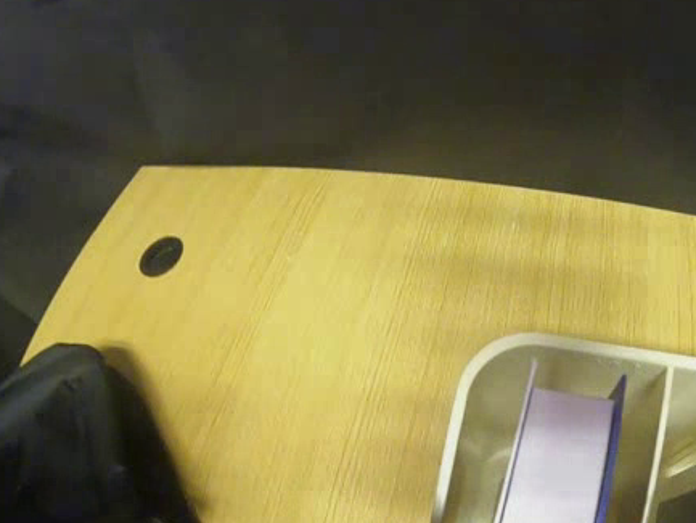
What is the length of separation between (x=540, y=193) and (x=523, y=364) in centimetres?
33.2

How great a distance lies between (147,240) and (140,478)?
0.331 m

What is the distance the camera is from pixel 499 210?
48.9cm

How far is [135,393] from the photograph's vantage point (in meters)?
0.447

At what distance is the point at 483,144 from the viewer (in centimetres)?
44.2

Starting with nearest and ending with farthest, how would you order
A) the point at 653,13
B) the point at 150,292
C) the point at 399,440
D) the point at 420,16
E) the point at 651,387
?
the point at 651,387 < the point at 653,13 < the point at 420,16 < the point at 399,440 < the point at 150,292

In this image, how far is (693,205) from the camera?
0.406 meters

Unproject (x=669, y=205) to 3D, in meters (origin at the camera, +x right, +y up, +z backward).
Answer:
(0.300, 0.072, -0.423)

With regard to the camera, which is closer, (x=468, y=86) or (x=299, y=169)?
(x=468, y=86)

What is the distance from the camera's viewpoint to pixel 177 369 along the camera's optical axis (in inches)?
18.34

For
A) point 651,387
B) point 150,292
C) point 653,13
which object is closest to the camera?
point 651,387

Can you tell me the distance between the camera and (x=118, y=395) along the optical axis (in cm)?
40.4

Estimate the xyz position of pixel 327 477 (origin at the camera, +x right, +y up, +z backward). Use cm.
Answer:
(-2.4, -18.2, -36.2)

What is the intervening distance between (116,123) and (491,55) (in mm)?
437

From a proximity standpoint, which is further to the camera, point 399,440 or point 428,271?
point 428,271

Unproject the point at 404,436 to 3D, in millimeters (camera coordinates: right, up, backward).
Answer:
(38, -149, -367)

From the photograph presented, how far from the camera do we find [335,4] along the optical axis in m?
0.326

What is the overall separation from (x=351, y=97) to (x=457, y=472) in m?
0.352

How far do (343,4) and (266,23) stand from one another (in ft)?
0.230

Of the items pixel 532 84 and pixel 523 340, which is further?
pixel 532 84

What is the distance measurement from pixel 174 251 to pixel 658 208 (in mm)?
513

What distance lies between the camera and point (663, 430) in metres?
0.171

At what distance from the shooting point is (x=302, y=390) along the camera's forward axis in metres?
0.416
